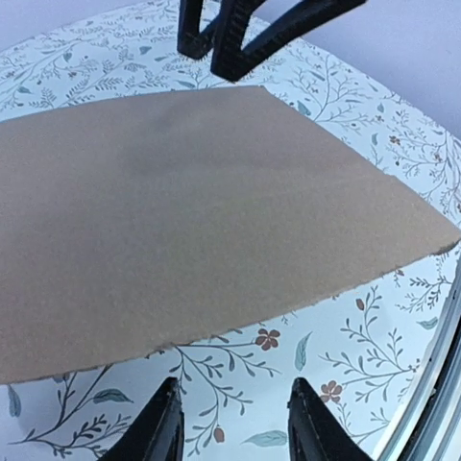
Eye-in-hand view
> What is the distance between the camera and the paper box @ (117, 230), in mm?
Around 127mm
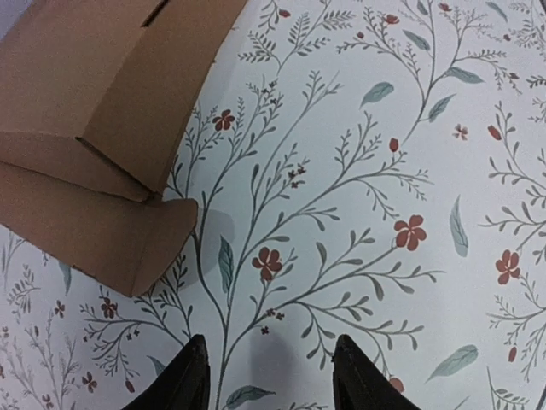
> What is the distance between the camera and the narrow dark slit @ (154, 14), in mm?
Around 115mm
